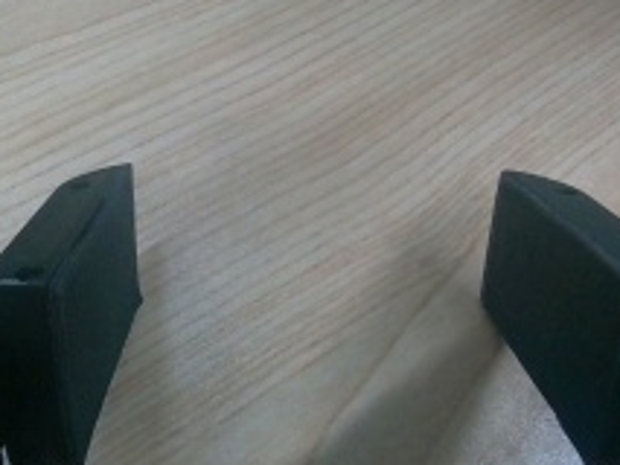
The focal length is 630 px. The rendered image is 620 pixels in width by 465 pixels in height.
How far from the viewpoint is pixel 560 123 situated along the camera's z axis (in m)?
0.133

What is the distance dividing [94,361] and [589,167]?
101 millimetres

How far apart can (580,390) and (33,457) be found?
63mm

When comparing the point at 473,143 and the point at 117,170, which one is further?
the point at 473,143

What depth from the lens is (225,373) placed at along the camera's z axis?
10.4 centimetres

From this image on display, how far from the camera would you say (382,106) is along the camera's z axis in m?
0.130

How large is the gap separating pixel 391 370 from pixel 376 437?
11mm

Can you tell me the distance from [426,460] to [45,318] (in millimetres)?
65

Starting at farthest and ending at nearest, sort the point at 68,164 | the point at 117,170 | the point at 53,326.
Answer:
the point at 68,164 → the point at 117,170 → the point at 53,326

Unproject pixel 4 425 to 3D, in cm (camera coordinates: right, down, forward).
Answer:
(-3.3, 2.1, 6.7)

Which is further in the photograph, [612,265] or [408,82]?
[408,82]

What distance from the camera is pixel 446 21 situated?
0.141m

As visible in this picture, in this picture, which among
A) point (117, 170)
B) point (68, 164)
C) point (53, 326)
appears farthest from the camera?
point (68, 164)

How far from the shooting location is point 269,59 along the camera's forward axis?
0.432 feet

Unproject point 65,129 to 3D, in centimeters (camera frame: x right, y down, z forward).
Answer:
(-4.8, -2.0, 11.9)

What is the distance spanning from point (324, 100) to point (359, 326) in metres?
0.047

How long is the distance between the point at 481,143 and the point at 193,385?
73 millimetres

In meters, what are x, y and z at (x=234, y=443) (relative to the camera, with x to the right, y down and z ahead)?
(-0.012, 0.033, 0.099)

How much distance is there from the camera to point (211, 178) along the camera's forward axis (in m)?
0.118

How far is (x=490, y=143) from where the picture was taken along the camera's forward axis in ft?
0.422

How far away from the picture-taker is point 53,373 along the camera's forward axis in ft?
0.214

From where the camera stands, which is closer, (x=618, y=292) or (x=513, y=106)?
(x=618, y=292)

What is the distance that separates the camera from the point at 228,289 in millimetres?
110
